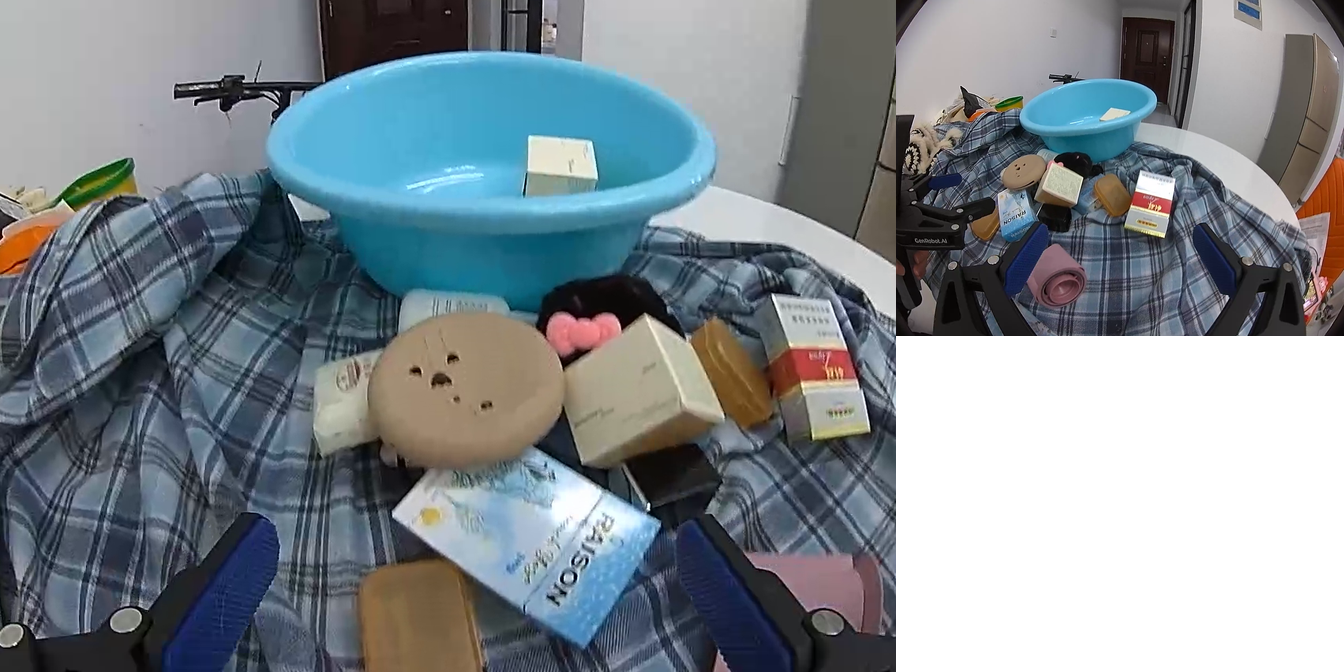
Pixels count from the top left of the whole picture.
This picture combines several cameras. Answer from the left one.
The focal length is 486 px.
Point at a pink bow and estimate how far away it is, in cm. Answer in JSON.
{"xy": [584, 331], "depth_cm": 21.2}
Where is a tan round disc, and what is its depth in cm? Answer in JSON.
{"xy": [466, 389], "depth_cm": 19.4}
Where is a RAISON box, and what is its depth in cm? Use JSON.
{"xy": [542, 555], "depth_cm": 16.5}
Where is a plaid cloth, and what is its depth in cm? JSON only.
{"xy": [122, 444], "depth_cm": 20.1}
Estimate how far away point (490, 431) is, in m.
0.179
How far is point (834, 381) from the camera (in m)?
0.224
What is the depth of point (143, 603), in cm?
15.0
